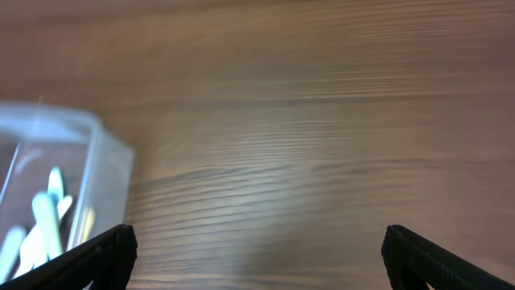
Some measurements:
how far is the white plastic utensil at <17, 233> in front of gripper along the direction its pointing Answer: 17.4 cm
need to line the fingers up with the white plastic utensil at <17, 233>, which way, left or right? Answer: left
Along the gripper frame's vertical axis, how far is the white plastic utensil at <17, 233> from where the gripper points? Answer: down 16.4 cm
